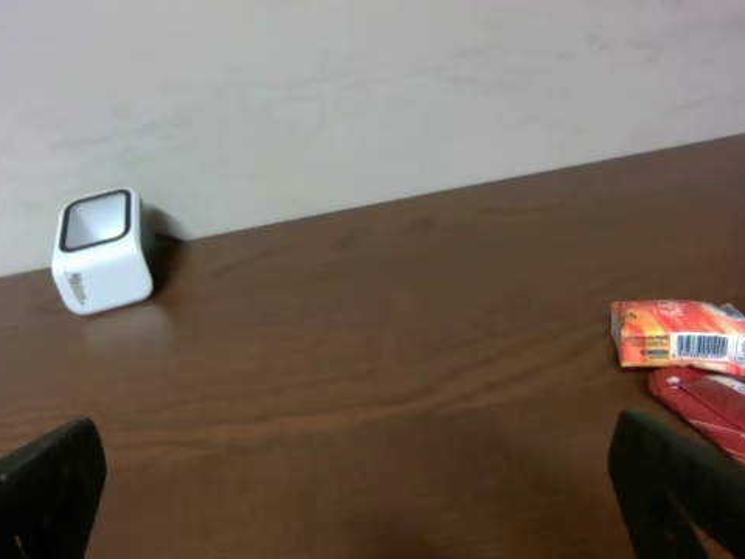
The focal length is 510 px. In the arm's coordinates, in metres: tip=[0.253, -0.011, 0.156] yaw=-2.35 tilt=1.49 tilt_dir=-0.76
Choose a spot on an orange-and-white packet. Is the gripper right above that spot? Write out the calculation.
Orange-and-white packet: pixel (669, 333)
Spot straight below the gripper: below the picture
Offset right in the picture ≈ 0.163 m
Offset up in the picture ≈ 0.175 m
Picture right, in the arm's axes = (cos(yaw), sin(yaw)) = (cos(-2.35), sin(-2.35)) = (-0.703, -0.711)
Picture up, in the arm's axes = (-sin(yaw), cos(yaw)) = (0.711, -0.703)
Move = offset right * picture right + offset up * picture up = 0.163 * (-0.703, -0.711) + 0.175 * (0.711, -0.703) = (0.010, -0.239) m
Goal = tip + move = (0.253, -0.011) + (0.010, -0.239) = (0.263, -0.250) m
Length of the move = sqrt(0.010^2 + (-0.239)^2) = 0.239 m
Lined up (within 0.02 m)? 0.239 >= 0.02, so no
